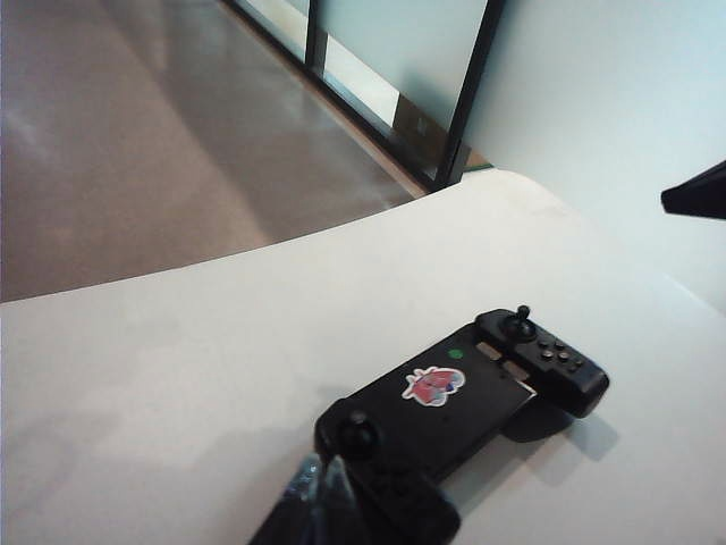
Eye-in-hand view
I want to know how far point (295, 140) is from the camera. The distance between the lens and point (295, 140) is 2174 millimeters.
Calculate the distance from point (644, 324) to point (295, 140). The real-world distance between point (644, 324) and point (295, 140) is approximately 1873 millimeters.
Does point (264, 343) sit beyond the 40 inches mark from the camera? no
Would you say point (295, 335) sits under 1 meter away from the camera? yes
